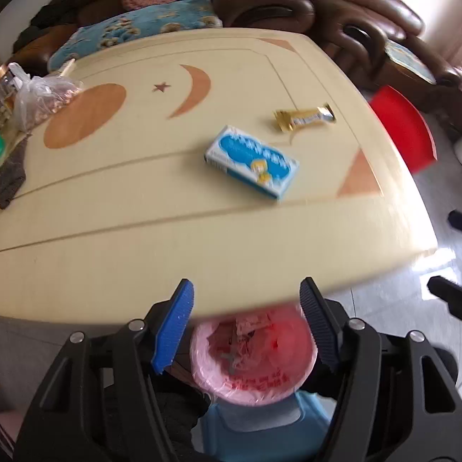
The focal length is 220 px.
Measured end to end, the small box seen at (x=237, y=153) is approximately 11.3 cm.
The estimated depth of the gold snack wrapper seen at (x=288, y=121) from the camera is 31.4 cm.
